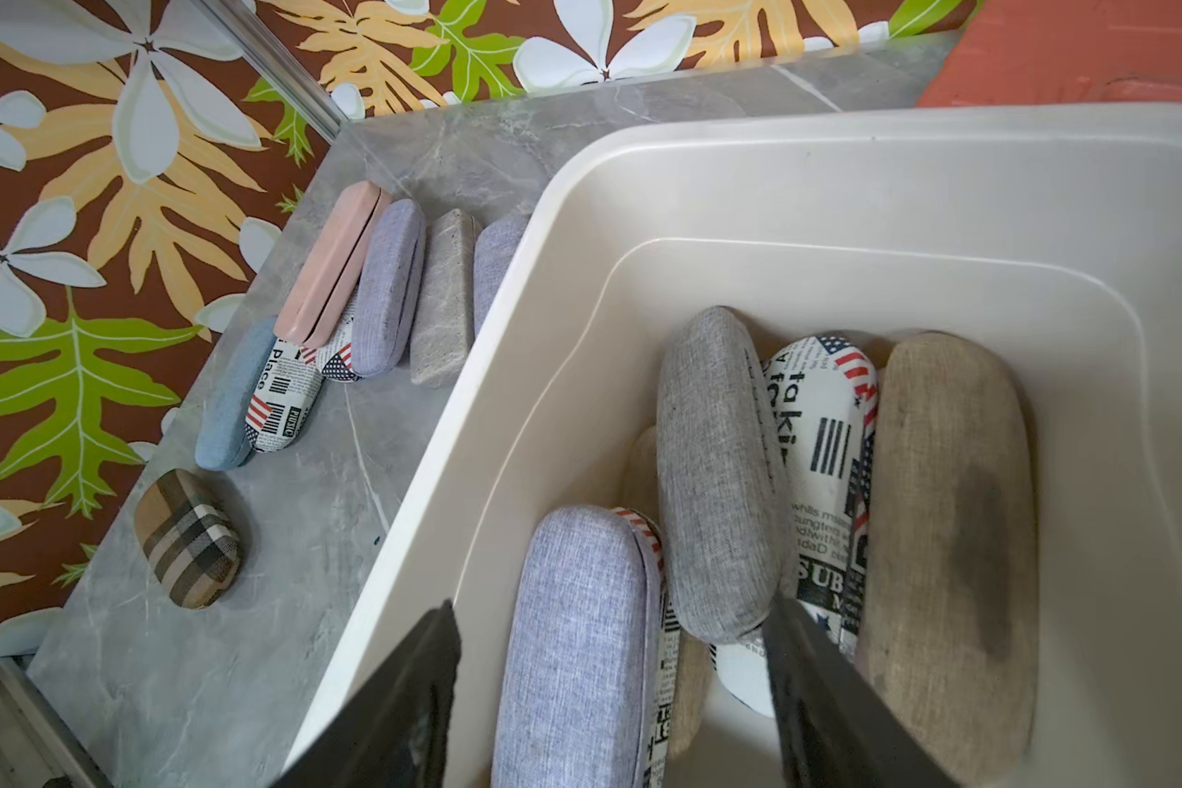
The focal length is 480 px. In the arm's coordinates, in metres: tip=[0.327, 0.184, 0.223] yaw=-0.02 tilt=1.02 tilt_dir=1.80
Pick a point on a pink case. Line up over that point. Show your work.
Pink case: at (334, 263)
Spot straight below the gripper: (702, 641)
Offset right in the picture ≈ -0.319 m
Offset up in the picture ≈ 0.286 m
Picture right, in the arm's axes = (cos(yaw), sin(yaw)) = (cos(-0.02), sin(-0.02)) = (1.000, -0.020)
Picture up, in the arm's axes = (-sin(yaw), cos(yaw)) = (0.020, 1.000)
Move = offset right × picture right + offset up × picture up = -0.319 × (1.000, -0.020) + 0.286 × (0.020, 1.000) = (-0.313, 0.292) m
Target = tip + move = (0.327, 0.184) + (-0.313, 0.292) = (0.014, 0.476) m
Length of the move = √((-0.313)² + 0.292²) = 0.428 m
Lined up before moving (within 0.02 m)? 0.428 ≥ 0.02, so no
